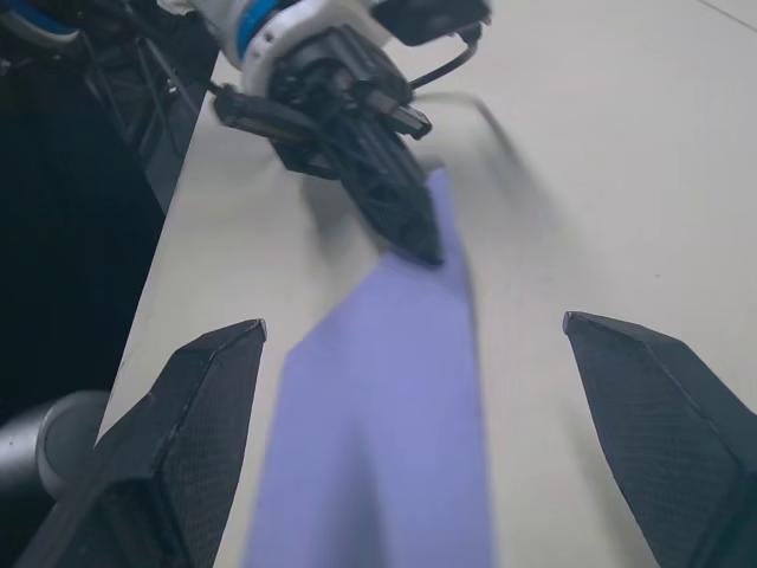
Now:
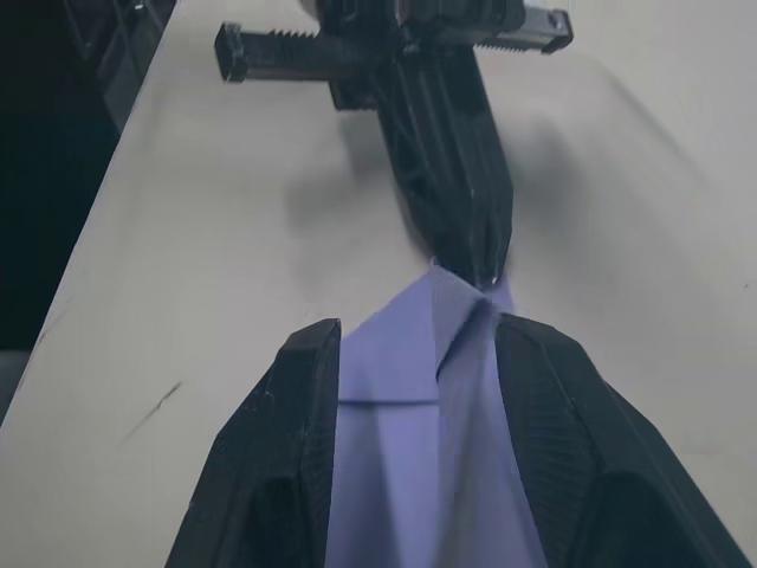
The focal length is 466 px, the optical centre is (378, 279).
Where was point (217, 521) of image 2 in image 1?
on the gripper
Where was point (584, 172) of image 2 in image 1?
[519, 188]
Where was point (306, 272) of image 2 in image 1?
[296, 296]
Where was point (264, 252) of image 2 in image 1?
[263, 285]
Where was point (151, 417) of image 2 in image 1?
hidden
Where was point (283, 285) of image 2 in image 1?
[278, 308]
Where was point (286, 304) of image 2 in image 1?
[281, 322]
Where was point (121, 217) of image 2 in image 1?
[156, 272]
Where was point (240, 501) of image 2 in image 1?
on the gripper
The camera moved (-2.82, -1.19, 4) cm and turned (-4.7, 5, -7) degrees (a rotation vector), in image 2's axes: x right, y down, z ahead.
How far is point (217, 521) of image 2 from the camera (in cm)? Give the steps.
In image 1: it moves with the camera, so can't triangulate
Estimated depth ≈ 5.5 cm
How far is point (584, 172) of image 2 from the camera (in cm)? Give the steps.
In image 1: (519, 188)
Lens distortion: small
Corrected for the turn = (519, 188) rotated by (4.7, -5, 7) degrees = (490, 166)
Disparity in x = 490 - 584 = -94 px
Pixels from centre = 490 - 378 = 112 px
Depth = (focal length · move right - pixels from centre · move ahead) / disparity = (466 · (-2.82) - 112 · 4) / (-94) = (-1314.12 - 448) / (-94) = -1762.12 / (-94) = 18.7 cm
